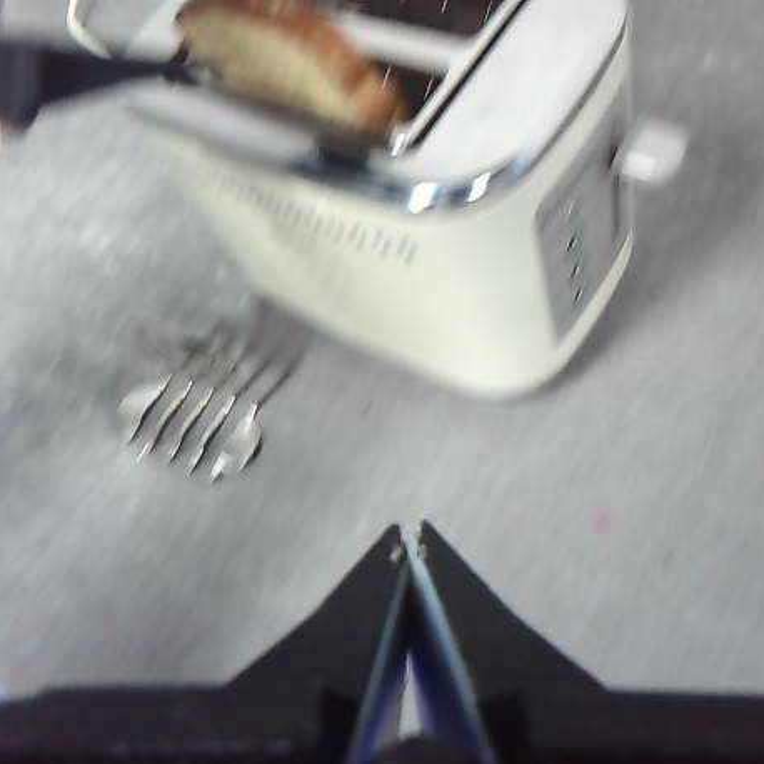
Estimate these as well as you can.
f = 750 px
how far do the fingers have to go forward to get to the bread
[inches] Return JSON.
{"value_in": 9.8}
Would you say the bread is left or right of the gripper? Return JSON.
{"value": "left"}
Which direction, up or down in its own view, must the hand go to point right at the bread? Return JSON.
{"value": "up"}
